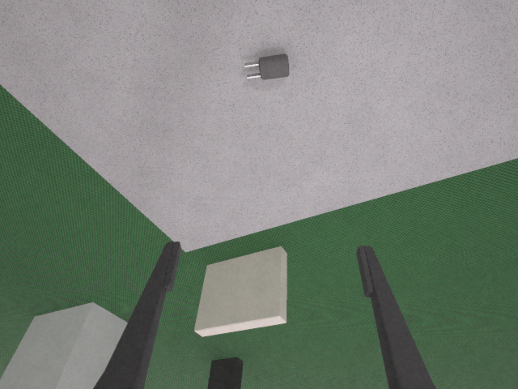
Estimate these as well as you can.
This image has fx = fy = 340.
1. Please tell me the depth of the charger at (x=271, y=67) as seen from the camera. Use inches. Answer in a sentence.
Relative to the camera, the charger at (x=271, y=67) sits at a depth of 14 in.
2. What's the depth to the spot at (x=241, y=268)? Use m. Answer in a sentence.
The distance between the lens and the spot at (x=241, y=268) is 1.67 m.
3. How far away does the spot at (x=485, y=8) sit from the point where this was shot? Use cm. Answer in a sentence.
The estimated depth of the spot at (x=485, y=8) from the camera is 32 cm.
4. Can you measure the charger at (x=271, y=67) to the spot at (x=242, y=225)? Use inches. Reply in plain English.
Straight-line distance, the charger at (x=271, y=67) to the spot at (x=242, y=225): 11 in.
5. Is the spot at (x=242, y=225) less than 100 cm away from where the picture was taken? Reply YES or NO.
YES
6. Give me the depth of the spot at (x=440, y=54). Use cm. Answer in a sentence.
The distance from the camera to the spot at (x=440, y=54) is 35 cm.
